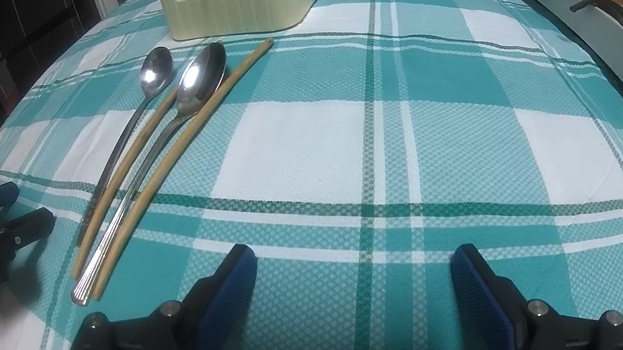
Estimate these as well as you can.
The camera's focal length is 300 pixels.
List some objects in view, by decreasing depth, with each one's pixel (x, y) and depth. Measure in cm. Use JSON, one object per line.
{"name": "metal spoon", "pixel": [157, 70], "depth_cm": 19.4}
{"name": "metal spoon", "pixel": [202, 75], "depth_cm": 17.9}
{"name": "wooden chopstick", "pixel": [121, 171], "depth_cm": 14.2}

